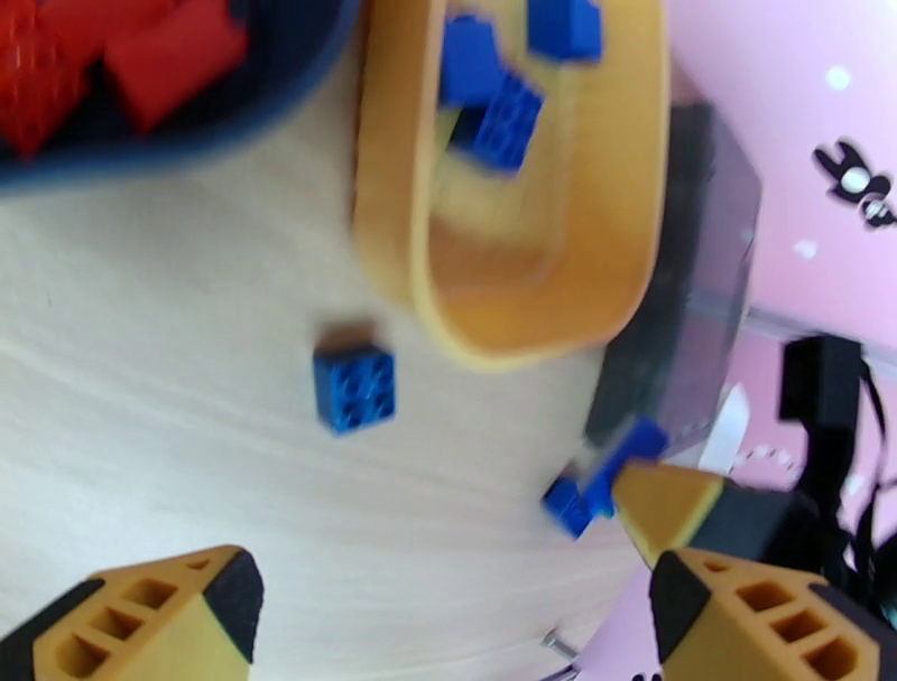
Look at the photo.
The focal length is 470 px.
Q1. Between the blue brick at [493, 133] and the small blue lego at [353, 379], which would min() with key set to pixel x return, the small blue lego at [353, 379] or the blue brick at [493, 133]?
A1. the small blue lego

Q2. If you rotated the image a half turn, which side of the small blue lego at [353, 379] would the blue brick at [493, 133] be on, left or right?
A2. left

